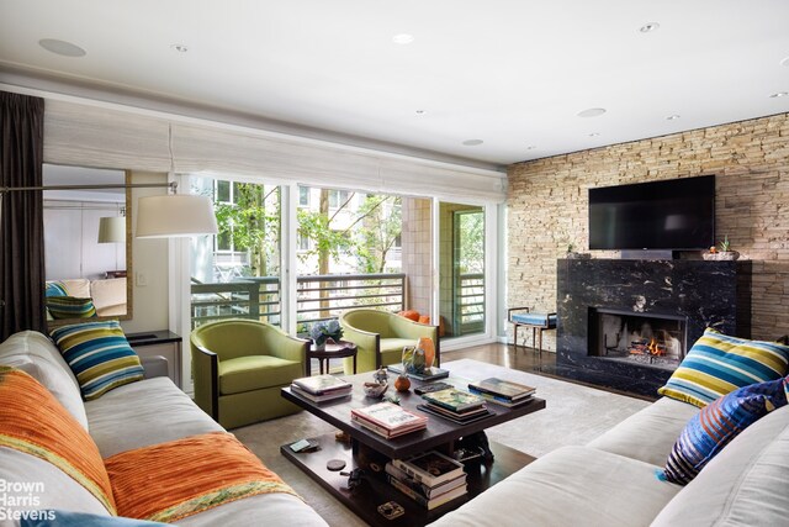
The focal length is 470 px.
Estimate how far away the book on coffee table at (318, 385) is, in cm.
272.1
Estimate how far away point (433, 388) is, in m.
2.794
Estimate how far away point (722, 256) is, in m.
4.199
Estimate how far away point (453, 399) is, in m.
2.426
